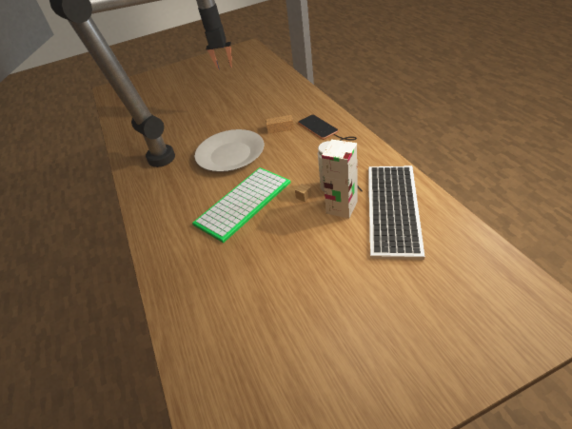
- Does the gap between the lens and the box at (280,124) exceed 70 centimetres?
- yes
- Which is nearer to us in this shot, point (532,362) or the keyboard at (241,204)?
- point (532,362)
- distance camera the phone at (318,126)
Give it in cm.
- about 147.3 centimetres
